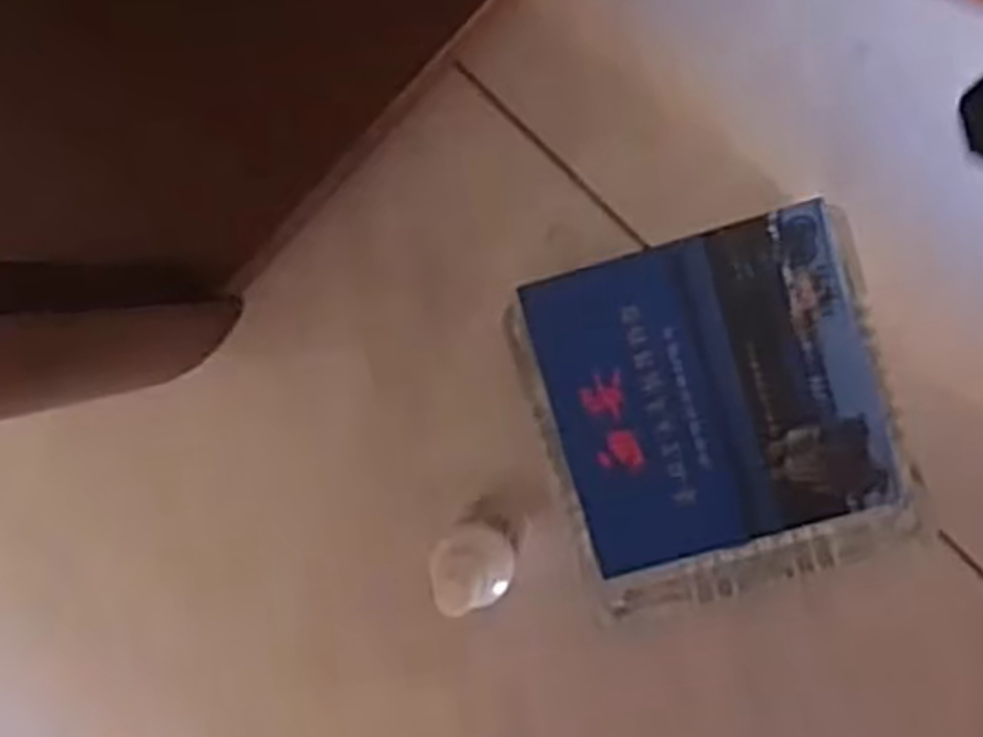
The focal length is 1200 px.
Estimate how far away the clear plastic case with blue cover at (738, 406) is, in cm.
51.0
